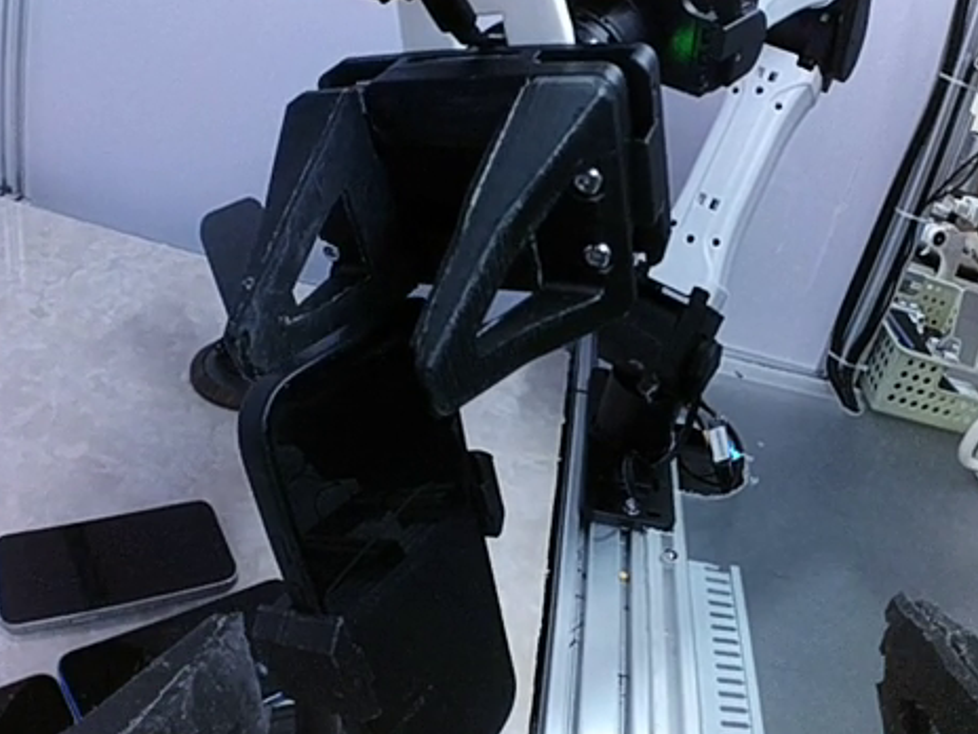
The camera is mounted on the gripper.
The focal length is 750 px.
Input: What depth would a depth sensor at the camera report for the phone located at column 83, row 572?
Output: 13.4 inches
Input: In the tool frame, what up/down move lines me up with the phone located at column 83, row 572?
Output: down by 8.1 inches
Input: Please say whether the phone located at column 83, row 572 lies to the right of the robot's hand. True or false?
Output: false
